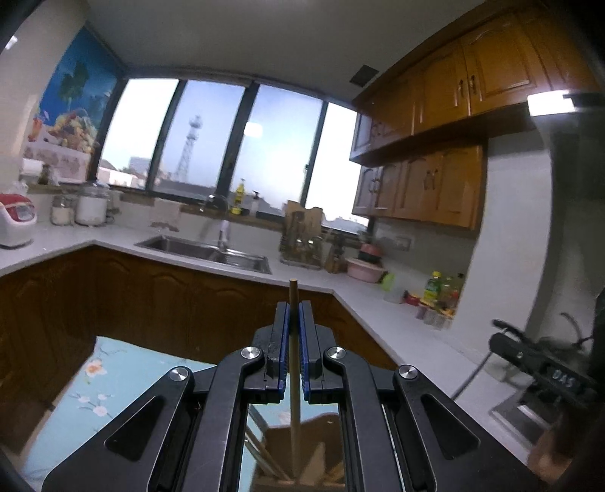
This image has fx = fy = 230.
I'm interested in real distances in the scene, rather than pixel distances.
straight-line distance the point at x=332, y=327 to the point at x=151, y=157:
187 cm
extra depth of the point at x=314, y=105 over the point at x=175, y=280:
70 cm
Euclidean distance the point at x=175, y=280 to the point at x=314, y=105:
179 cm
